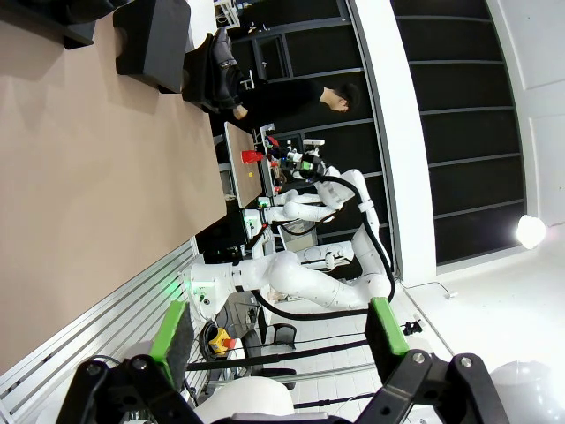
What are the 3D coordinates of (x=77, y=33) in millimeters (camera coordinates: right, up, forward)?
(-275, 247, 316)

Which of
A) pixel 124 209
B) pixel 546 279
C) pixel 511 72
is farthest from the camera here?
pixel 511 72

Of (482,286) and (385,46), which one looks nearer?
(482,286)

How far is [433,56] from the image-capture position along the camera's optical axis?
3.862m

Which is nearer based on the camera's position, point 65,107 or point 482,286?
point 65,107

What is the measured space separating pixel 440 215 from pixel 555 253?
2010 mm

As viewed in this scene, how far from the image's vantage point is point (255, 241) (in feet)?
7.369

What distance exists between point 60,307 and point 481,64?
17.457 feet

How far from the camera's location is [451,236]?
427.8 cm

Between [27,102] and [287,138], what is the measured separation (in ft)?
14.476

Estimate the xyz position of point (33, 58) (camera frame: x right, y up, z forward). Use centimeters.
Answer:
(-33.6, 21.4, 29.8)

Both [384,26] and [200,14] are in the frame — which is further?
[384,26]

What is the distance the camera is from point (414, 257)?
14.142 feet

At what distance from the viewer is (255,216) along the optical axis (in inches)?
86.93

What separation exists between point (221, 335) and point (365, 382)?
204.0 centimetres

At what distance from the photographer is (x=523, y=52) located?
121.02 inches

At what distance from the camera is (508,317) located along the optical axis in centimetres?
270.3

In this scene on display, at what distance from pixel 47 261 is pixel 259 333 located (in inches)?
117.11

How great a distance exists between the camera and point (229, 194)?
83.81 inches

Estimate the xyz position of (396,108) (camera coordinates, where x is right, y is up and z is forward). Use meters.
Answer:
(1.579, 1.493, 4.041)

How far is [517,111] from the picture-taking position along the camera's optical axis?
12.100ft

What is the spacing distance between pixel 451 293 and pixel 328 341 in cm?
171.1

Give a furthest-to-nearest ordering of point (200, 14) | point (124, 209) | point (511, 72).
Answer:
1. point (511, 72)
2. point (200, 14)
3. point (124, 209)
